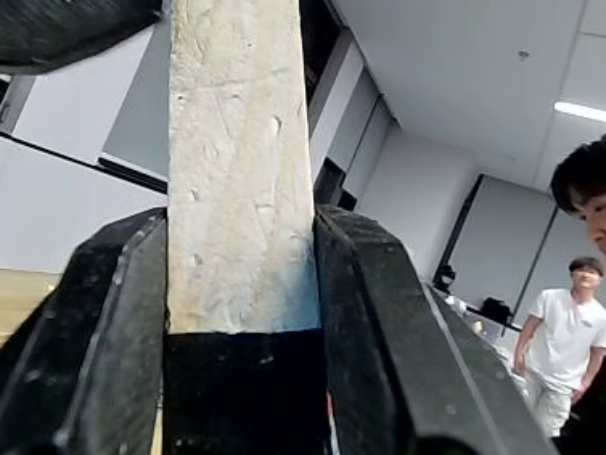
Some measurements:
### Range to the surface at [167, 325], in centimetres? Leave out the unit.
8.4

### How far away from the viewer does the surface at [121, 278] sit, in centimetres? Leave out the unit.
6.4

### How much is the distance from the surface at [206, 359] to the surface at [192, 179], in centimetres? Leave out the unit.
3.3

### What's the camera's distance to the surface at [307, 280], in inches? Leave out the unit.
3.5

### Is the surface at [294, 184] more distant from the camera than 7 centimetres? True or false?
true

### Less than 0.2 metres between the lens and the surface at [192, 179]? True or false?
true

